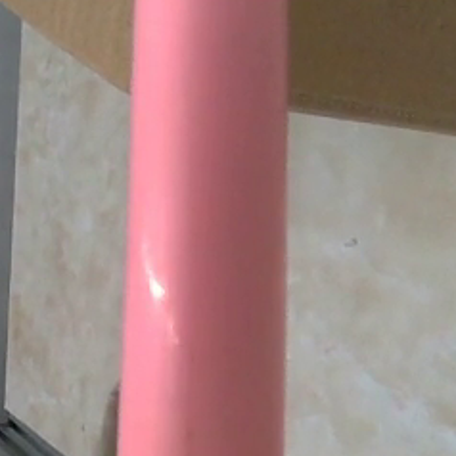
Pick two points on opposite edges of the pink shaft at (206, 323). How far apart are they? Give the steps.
Physical size ≈ 1.2 cm
Edge pixels: (126, 320), (283, 327)
Size in the image = √((283 − 126)² + (327 − 320)²) = 157 px
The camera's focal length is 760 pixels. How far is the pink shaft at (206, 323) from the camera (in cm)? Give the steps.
Distance = focal length × physical size / size in the image = 760 × 1.2 / 157 = 5.8 cm
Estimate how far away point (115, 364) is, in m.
0.489
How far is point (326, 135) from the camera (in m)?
0.311
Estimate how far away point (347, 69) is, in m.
0.125
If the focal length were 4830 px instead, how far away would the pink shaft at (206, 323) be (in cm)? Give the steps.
Distance = focal length × physical size / size in the image = 4830 × 1.2 / 157 = 36.9 cm
